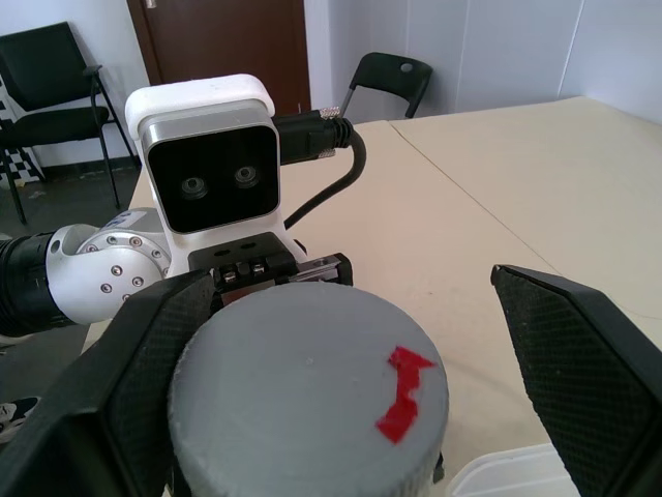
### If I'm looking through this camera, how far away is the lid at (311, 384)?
The lid at (311, 384) sits about 2.7 inches away.

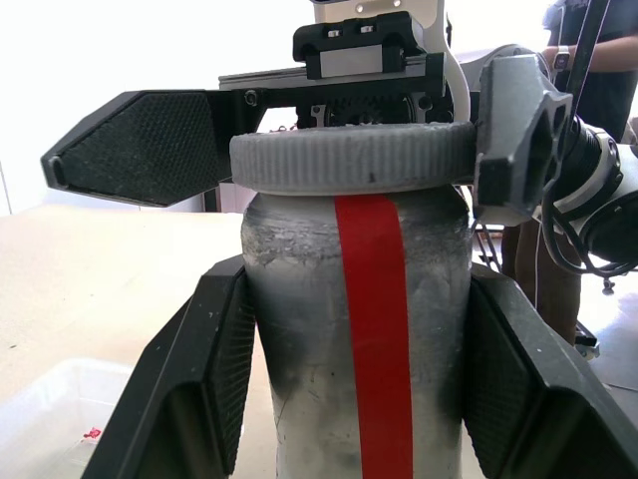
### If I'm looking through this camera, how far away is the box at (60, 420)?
The box at (60, 420) sits about 9.4 inches away.

